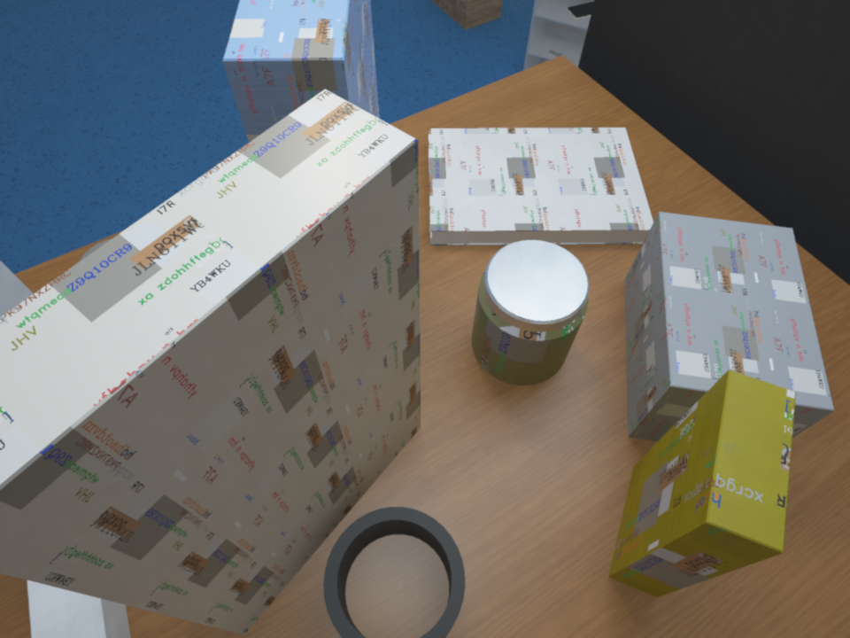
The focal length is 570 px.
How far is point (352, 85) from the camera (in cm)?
30.5
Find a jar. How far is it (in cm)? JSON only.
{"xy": [529, 311], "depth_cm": 42.4}
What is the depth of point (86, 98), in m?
2.141
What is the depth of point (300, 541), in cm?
38.9
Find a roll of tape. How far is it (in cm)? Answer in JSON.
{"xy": [381, 529], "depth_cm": 41.6}
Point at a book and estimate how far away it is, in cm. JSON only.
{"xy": [535, 187], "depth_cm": 60.6}
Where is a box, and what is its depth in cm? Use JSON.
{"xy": [717, 320], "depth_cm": 42.6}
